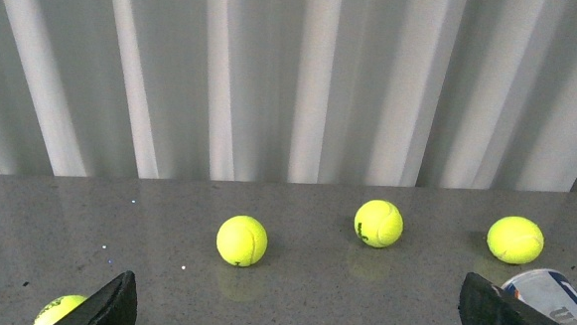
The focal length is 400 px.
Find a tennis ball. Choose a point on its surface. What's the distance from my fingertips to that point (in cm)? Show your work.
Where the fingertips would meet: pixel (293, 289), depth ≈ 10.2 cm
Tennis ball: pixel (513, 239), depth ≈ 53.5 cm
Ahead = object depth - fingertip depth = 53.5 - 10.2 = 43.3 cm
Right of the fingertips ≈ 33.8 cm
Down from the fingertips ≈ 2.4 cm
Distance = √(ahead² + right² + down²) = √(43.3² + 33.8² + 2.4²) = 55.0 cm
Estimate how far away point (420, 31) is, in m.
0.606
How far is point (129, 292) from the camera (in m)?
0.097
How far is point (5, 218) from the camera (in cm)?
60.9
